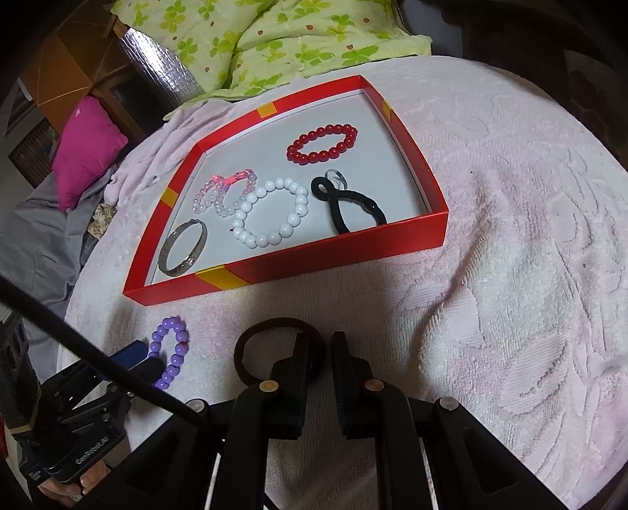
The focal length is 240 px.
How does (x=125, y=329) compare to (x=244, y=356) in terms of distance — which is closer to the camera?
(x=244, y=356)

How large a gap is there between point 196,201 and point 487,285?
0.28m

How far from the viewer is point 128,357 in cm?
15.4

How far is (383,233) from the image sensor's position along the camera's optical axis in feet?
0.38

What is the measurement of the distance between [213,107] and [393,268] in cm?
62.5

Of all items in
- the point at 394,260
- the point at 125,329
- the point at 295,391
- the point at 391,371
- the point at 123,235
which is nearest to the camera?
the point at 295,391

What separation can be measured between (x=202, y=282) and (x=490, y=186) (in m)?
0.22

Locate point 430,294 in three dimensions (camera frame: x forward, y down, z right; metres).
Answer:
(0.118, 0.009, 0.059)

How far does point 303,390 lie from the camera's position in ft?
0.26

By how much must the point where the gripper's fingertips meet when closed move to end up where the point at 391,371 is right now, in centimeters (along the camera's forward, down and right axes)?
(-2.2, 0.9, 3.4)

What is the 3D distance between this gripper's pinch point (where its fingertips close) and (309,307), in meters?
0.02

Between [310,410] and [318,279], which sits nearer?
[310,410]

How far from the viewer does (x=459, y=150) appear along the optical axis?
0.16 meters

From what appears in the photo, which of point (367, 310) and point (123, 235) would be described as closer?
point (367, 310)

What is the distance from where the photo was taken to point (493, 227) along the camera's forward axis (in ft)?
0.39

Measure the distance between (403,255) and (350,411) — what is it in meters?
0.09

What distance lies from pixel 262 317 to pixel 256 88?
0.63 meters

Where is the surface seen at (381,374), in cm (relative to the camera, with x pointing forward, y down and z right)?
(10.8, 4.8, 3.1)

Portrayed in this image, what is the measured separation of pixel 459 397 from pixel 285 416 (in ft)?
0.26

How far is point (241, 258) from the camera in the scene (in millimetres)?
172

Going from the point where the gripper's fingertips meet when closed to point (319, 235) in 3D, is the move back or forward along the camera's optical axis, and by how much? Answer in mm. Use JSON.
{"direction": "forward", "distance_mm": 28}

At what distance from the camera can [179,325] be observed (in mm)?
166

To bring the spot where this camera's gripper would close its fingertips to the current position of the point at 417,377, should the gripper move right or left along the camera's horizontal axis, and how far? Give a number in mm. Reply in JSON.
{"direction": "right", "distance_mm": 45}

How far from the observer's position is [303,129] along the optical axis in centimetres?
23.8

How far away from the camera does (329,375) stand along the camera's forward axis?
11.6 centimetres

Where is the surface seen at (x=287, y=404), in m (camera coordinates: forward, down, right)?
(0.072, 0.042, -0.010)

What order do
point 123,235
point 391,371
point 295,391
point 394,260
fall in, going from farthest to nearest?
point 123,235 > point 394,260 > point 391,371 > point 295,391
